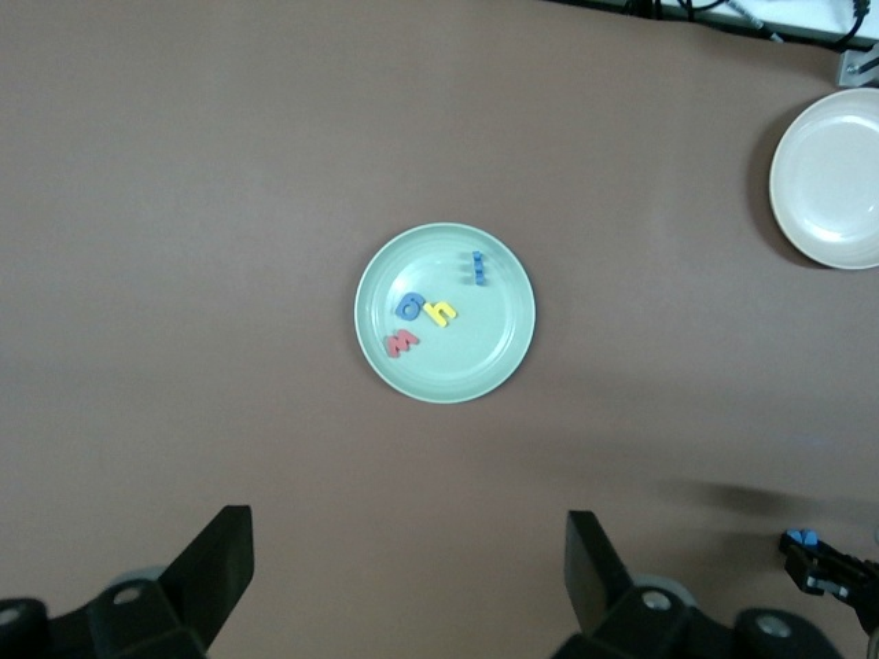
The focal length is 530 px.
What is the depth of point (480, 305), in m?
0.61
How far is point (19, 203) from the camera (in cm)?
59.6
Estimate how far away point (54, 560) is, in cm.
62.4
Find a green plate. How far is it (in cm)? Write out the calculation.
Location: (489, 357)
Opposite edges: (353, 313), (534, 313)
Size in pixels = 534 − 353 = 181 px
Actual size ≈ 20.1 cm
Depth = focal length × actual size / size in pixels = 530 × 20.1 / 181 = 58.9 cm
